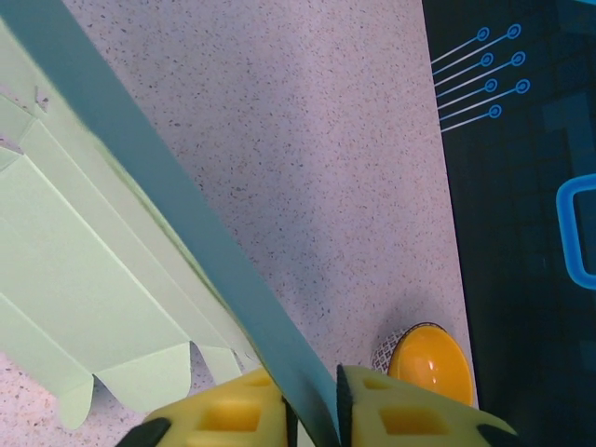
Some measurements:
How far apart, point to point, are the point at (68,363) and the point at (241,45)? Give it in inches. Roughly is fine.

approx. 13 inches

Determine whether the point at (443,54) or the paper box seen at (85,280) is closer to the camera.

the paper box seen at (85,280)

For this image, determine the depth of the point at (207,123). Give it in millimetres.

approx. 360 millimetres

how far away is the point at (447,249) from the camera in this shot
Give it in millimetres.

approx. 551 millimetres

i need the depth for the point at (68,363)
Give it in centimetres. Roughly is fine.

approx. 28 centimetres

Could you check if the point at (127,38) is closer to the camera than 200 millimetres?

no

